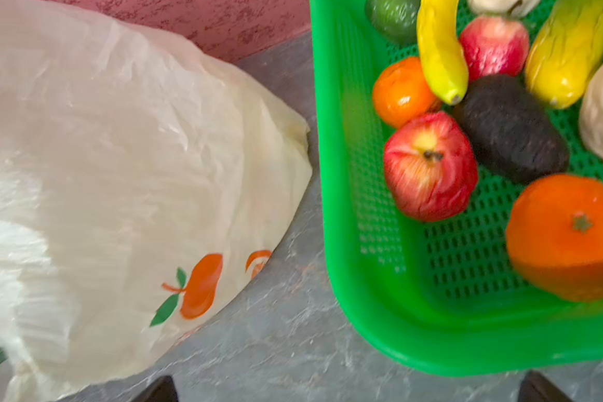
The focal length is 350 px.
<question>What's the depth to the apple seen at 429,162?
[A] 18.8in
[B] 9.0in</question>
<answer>[B] 9.0in</answer>
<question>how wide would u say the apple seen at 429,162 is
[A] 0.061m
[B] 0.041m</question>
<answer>[A] 0.061m</answer>
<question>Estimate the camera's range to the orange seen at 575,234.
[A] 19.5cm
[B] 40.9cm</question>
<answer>[A] 19.5cm</answer>
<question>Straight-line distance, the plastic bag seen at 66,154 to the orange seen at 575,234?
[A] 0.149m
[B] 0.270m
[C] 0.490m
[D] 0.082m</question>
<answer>[B] 0.270m</answer>
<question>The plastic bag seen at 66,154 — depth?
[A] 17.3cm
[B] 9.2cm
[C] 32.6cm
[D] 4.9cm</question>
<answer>[A] 17.3cm</answer>
